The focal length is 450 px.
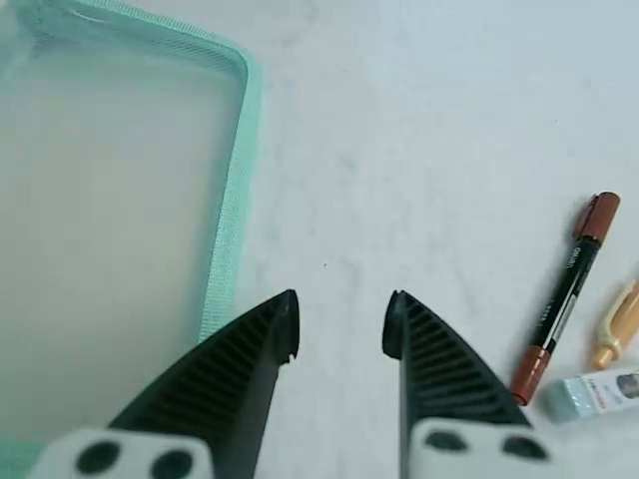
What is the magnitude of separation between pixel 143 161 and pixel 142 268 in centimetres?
5.6

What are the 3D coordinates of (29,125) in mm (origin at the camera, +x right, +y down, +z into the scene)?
(-140, -54, 212)

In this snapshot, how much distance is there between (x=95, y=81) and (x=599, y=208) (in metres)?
0.272

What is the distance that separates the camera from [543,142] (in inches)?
10.72

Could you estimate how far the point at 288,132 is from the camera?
23.9cm

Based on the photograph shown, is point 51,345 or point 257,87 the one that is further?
point 257,87

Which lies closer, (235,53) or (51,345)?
(51,345)

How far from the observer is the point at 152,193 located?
0.678 ft

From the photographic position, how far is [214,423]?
0.086 metres

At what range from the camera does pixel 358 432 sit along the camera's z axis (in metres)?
0.176

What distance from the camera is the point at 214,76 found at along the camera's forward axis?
0.813 ft

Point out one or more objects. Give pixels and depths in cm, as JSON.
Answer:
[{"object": "small pale block", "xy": [600, 391], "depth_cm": 19.6}]

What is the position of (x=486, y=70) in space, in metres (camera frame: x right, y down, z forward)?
(0.104, -0.111, 0.295)

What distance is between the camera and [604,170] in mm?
272

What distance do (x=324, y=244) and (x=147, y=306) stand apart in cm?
8.1

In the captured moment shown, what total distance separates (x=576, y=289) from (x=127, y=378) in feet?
0.666

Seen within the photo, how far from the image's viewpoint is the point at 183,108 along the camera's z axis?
0.233 m
